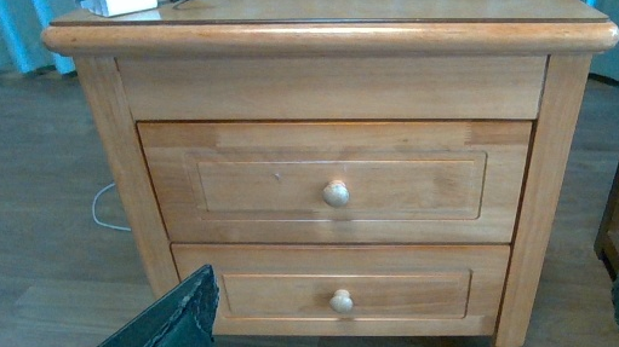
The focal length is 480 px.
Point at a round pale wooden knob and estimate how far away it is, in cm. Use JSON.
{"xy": [339, 302], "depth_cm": 54.7}
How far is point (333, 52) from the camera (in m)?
0.397
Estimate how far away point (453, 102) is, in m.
0.429
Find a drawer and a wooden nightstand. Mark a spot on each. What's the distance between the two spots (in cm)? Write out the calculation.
Drawer: pixel (233, 181), depth: about 47.8 cm
Wooden nightstand: pixel (337, 132), depth: about 44.8 cm
Difference in the image plane: about 11.5 cm
Depth difference = 47.8 - 44.8 = 3.0 cm
Total distance = sqrt(difference in the image plane^2 + depth difference^2) = sqrt(11.5^2 + 3.0^2) = 11.9 cm
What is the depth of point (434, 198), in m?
0.488
